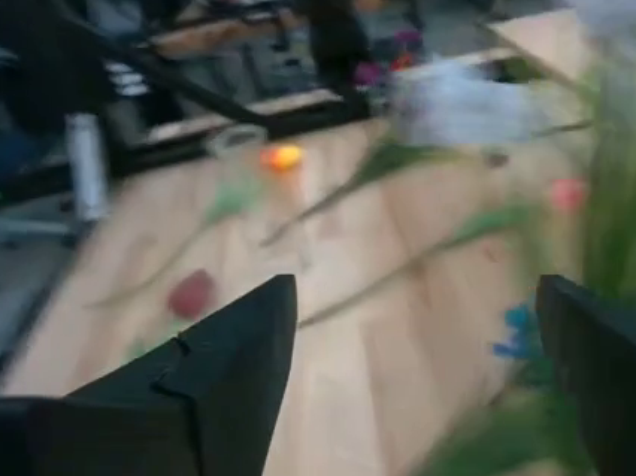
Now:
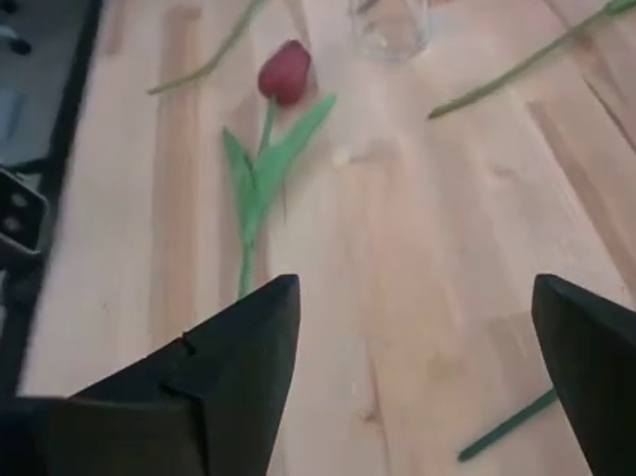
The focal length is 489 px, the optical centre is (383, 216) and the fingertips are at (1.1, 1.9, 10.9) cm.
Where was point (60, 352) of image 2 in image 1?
out of view
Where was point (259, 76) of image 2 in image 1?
[169, 297]
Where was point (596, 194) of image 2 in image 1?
[386, 399]
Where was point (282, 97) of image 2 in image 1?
[183, 313]
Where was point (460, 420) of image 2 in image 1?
out of view
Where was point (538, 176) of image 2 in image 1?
[354, 381]
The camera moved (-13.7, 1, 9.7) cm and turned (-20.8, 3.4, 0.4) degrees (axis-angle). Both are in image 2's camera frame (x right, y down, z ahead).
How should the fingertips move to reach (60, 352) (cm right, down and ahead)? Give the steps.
Match in image 1: out of view, so can't triangulate
Estimated depth ≈ 26.3 cm
Right of the camera ≈ -17.6 cm
Down from the camera ≈ 7.5 cm
Offset = (right, down, depth) - fingertips = (-17.6, 7.5, 26.3) - (1.1, 1.9, 10.9) = (-18.7, 5.6, 15.4) cm
Is that point where the fingertips would close? no
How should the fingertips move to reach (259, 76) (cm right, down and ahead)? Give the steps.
Match in image 1: (169, 297)
Lens distortion: small
With the camera's turn undone = (169, 297) rotated by (20.8, -3.4, -0.4) degrees = (132, 119)
Shift in x = 132 - 259 = -127 px
Pixels from centre = 132 - 383 = -251 px
Depth = (focal length × move right - pixels from centre × move ahead) / shift = (489 × (-13.7) - (-251) × 9.7) / (-127) = (-6699.3 - (-2434.7)) / (-127) = -4264.6 / (-127) = 33.6 cm
Right of the camera = (x - centre x) × depth / focal length = (259 - 383) × 33.6 / 489 = -8.5 cm
Down from the camera = (y - centre y) × depth / focal length = (76 - 216) × 33.6 / 489 = -9.6 cm
Offset = (right, down, depth) - fingertips = (-8.5, -9.6, 33.6) - (1.1, 1.9, 10.9) = (-9.6, -11.5, 22.7) cm
Is that point where the fingertips would close? no
